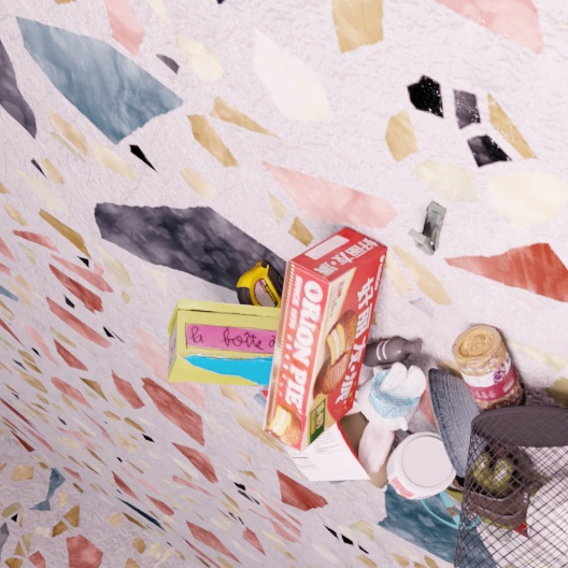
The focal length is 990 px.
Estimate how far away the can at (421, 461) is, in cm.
125.2
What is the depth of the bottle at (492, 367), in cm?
109.4
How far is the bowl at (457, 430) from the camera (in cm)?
117.8
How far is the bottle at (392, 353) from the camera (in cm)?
121.8
